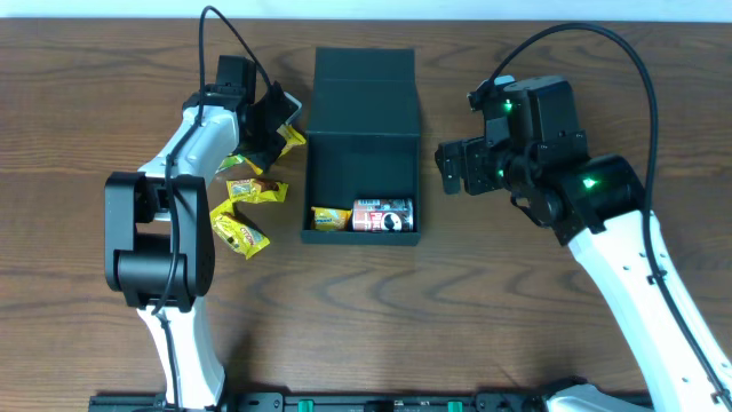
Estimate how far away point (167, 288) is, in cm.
52.3
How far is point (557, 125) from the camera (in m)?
0.494
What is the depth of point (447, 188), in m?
0.648
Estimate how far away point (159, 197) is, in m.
0.536
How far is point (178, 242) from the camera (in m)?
0.511
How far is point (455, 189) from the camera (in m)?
0.652
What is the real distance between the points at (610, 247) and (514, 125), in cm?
15.7
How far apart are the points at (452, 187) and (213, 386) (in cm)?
39.5
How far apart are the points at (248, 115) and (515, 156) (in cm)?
36.5
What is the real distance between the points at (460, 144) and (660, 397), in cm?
33.2
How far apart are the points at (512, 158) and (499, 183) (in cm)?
4.6
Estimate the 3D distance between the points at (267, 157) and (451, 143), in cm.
35.7
